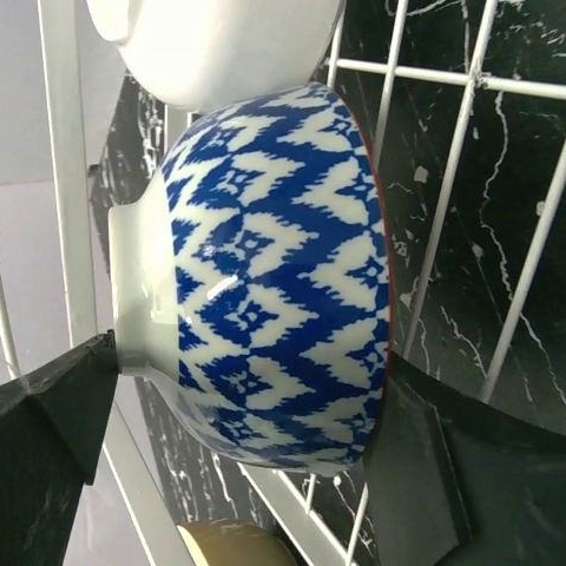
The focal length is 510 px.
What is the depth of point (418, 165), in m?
0.189
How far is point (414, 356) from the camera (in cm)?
20.6
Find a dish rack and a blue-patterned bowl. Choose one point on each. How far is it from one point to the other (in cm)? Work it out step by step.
Dish rack: pixel (289, 504), depth: about 21.1 cm
Blue-patterned bowl: pixel (251, 265), depth: about 10.1 cm
Difference across the image: about 9.5 cm
Depth difference = 21.1 - 10.1 = 11.0 cm
Total distance = sqrt(difference across the image^2 + depth difference^2) = sqrt(9.5^2 + 11.0^2) = 14.5 cm
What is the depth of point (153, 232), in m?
0.118
